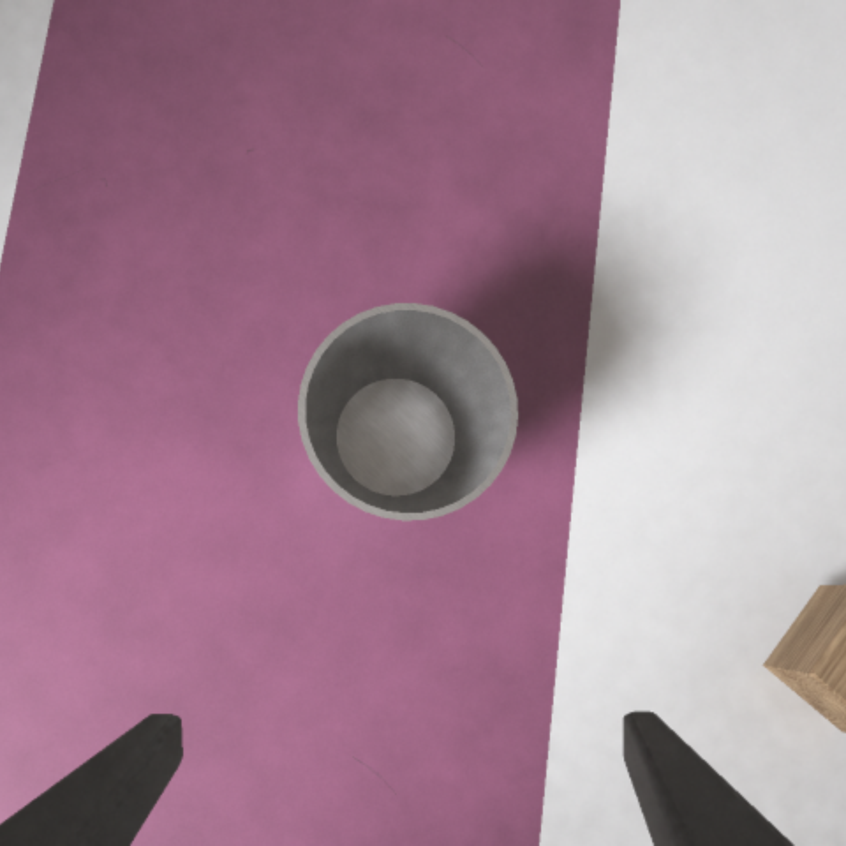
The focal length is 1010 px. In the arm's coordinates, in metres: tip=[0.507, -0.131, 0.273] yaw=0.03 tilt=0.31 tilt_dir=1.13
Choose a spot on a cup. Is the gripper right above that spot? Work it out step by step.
Cup: pixel (408, 411)
Spot straight below the gripper: (347, 633)
Offset right in the image ≈ 0.028 m
Offset up in the image ≈ 0.105 m
Image right, in the arm's axes = (cos(yaw), sin(yaw)) = (cos(0.03), sin(0.03)) = (1.000, 0.030)
Image up, in the arm's axes = (-sin(yaw), cos(yaw)) = (-0.030, 1.000)
Move = offset right · image right + offset up · image up = 0.028 · (1.000, 0.030) + 0.105 · (-0.030, 1.000) = (0.025, 0.106) m
Target = tip + move = (0.507, -0.131) + (0.025, 0.106) = (0.532, -0.025) m
Length of the move = √(0.025² + 0.106²) = 0.109 m
Lined up (within 0.02 m)? 0.109 ≥ 0.02, so no
